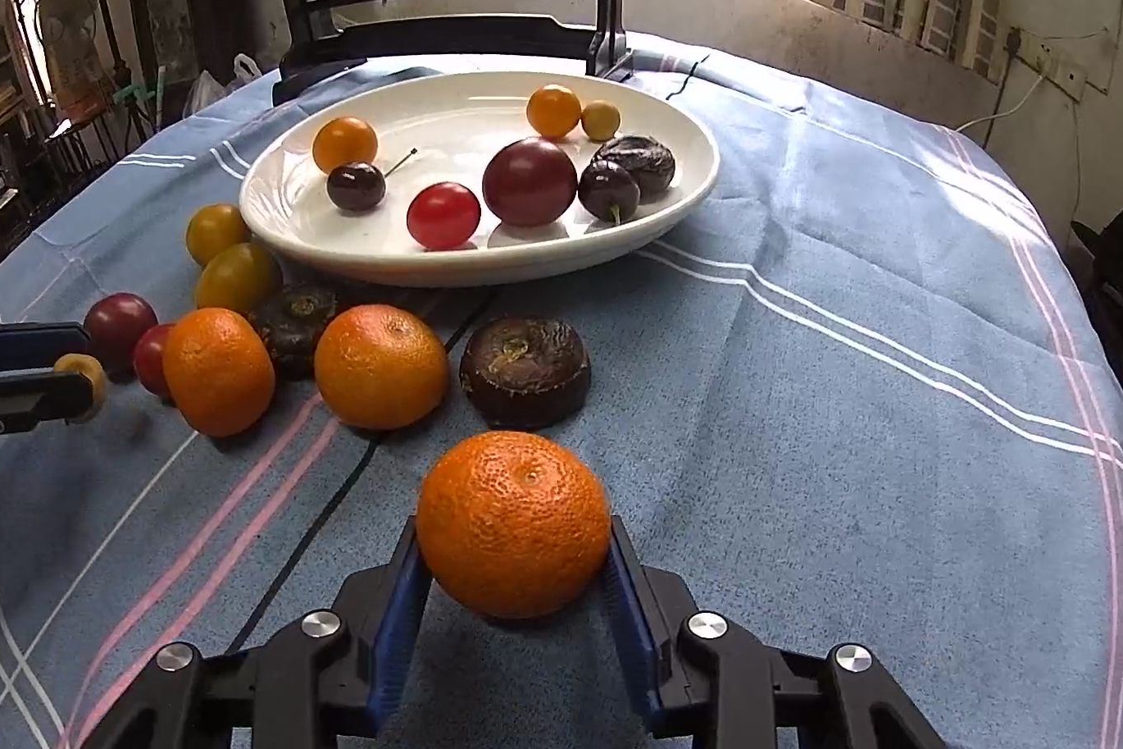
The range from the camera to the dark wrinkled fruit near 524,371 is 15.0 cm.
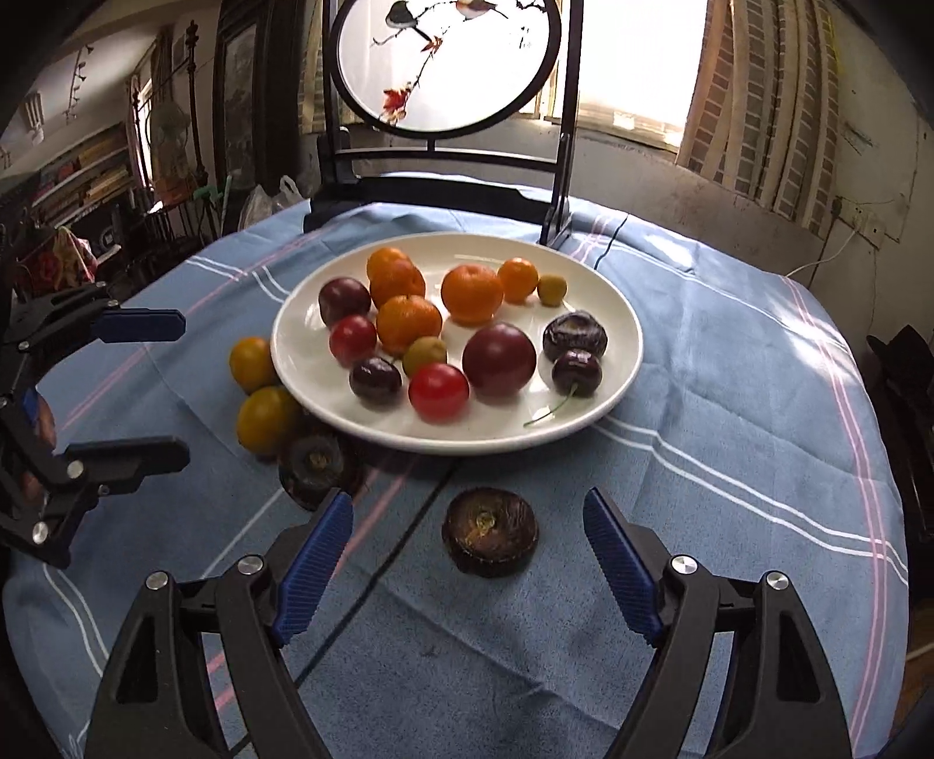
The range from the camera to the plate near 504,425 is 19.4 cm.
